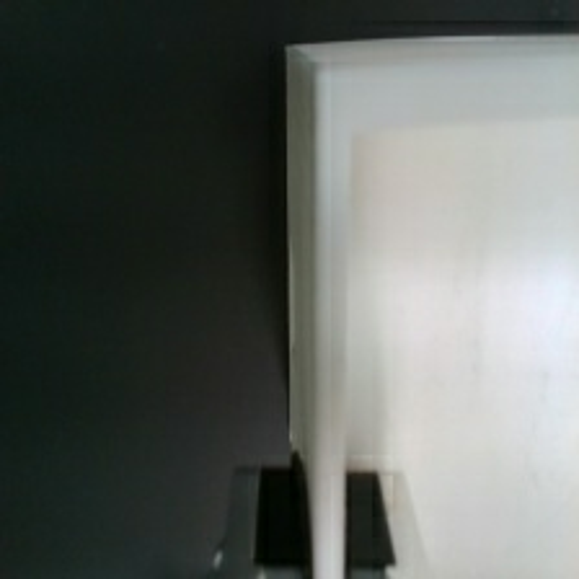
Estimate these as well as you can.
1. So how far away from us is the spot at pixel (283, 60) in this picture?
~6.3 in.
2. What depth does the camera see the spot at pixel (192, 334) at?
~7.0 in.
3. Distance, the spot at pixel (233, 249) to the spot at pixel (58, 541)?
~4.6 in.
